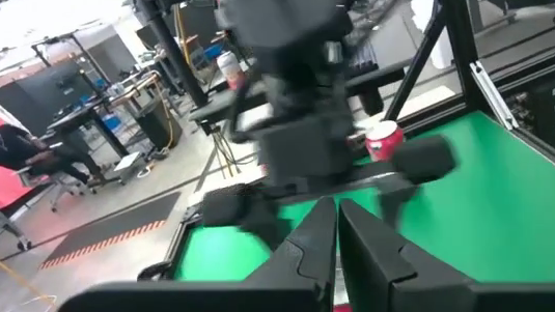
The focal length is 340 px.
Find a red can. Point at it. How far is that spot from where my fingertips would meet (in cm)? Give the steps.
Where the fingertips would meet: pixel (337, 212), depth ≈ 11.0 cm
Red can: pixel (384, 136), depth ≈ 55.3 cm
Forward = object depth − fingertip depth = 55.3 − 11.0 = 44.3 cm
Right of the fingertips ≈ 11.9 cm
Down from the fingertips ≈ -4.7 cm
Straight-line distance = √(forward² + right² + down²) = √(44.3² + 11.9² + (-4.7)²) = 46.1 cm
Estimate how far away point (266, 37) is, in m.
0.181
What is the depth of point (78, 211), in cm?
376.9
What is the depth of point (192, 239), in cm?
76.9
